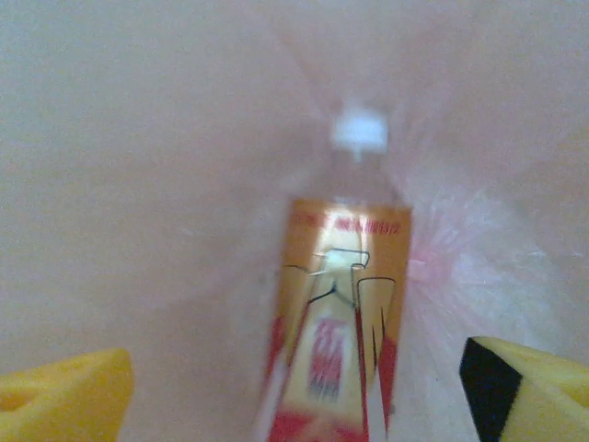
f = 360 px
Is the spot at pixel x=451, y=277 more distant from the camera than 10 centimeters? yep
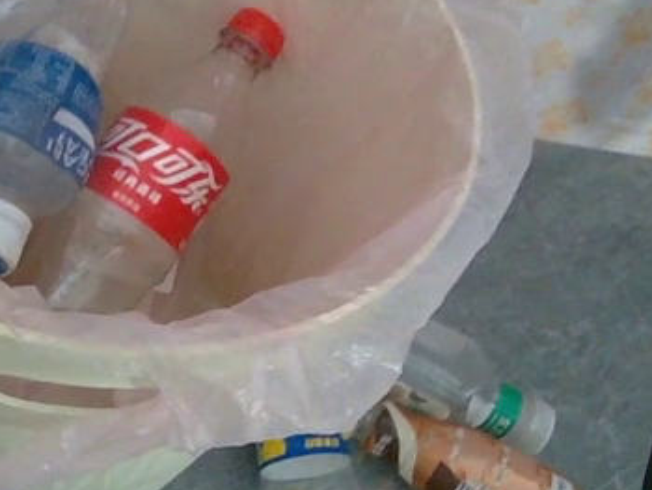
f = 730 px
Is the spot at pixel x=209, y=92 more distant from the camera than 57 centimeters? nope
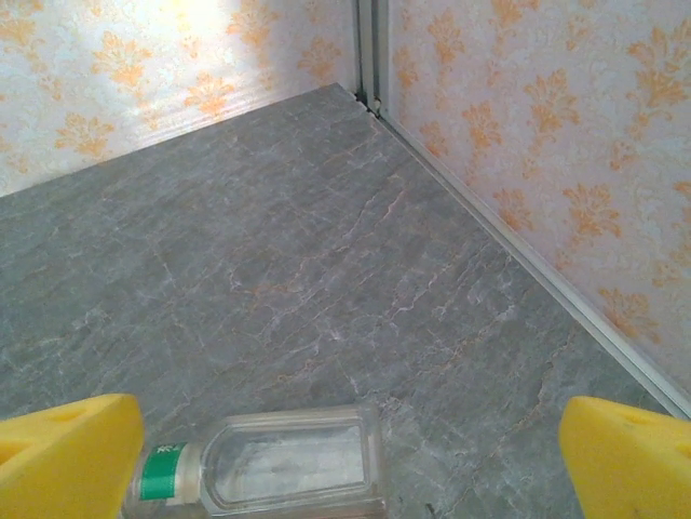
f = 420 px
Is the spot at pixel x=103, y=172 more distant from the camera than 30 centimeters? yep
